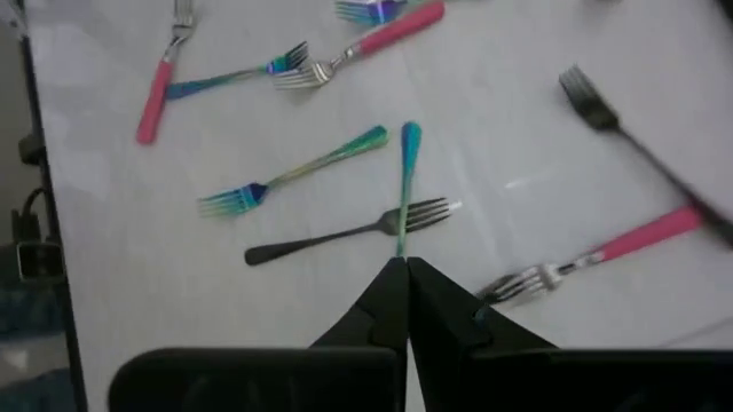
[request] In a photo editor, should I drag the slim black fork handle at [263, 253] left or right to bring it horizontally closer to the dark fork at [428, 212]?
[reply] right
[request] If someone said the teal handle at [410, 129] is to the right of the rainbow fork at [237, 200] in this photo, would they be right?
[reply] yes
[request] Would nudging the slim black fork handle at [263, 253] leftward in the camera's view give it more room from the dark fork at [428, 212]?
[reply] yes
